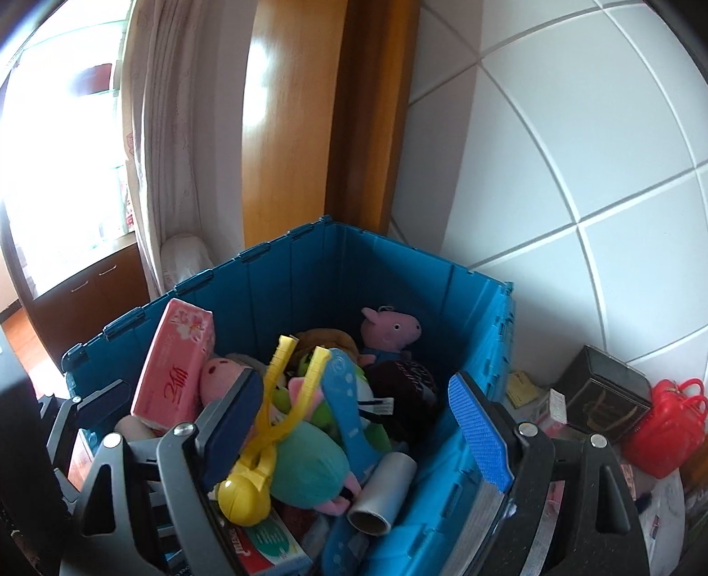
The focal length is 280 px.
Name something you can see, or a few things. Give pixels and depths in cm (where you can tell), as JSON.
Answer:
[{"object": "blue plastic crate", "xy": [354, 274], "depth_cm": 60.4}, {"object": "toothpaste box", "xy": [269, 548]}, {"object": "black box", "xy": [602, 391]}, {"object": "yellow ball-ended tongs toy", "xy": [300, 410], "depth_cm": 21.8}, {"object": "red bag", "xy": [669, 431]}, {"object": "pink tissue pack", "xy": [174, 377], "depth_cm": 18.4}]

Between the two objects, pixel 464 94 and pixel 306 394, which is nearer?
pixel 306 394

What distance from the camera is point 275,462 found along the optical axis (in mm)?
201

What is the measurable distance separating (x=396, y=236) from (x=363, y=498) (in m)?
0.605

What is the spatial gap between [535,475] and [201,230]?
148.2 centimetres

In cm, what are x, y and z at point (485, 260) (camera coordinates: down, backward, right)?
(-6.6, -60.5, 31.3)

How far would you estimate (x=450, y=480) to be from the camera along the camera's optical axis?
168 millimetres

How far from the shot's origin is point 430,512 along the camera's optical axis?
0.152 meters

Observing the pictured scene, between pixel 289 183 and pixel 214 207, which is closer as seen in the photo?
pixel 289 183

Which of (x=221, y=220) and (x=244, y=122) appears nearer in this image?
(x=244, y=122)

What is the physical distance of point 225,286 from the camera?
0.382 m

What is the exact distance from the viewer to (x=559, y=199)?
17.79 inches

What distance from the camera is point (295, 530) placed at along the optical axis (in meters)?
0.210

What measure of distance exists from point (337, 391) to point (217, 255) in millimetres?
1214

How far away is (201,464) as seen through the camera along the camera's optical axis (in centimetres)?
6.0

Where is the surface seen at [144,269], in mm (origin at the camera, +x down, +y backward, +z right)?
(-98, -1033, -991)

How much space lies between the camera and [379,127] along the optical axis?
0.497 m

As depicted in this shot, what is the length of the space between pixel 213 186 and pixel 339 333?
976mm
